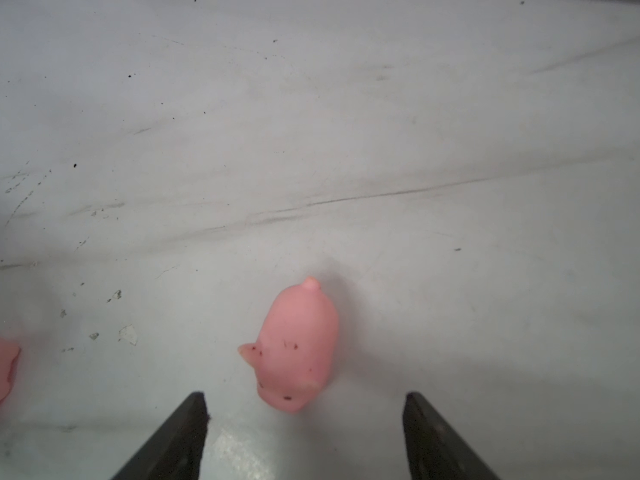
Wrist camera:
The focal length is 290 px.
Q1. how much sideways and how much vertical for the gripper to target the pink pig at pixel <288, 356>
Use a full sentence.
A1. To center the pink pig at pixel <288, 356> on the tool axis, the gripper moves 0.6 centimetres left and 0.8 centimetres up.

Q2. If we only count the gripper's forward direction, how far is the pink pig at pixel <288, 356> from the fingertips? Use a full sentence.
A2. Along the gripper's pointing direction, the pink pig at pixel <288, 356> lies ahead of the fingertips by 1.4 centimetres.

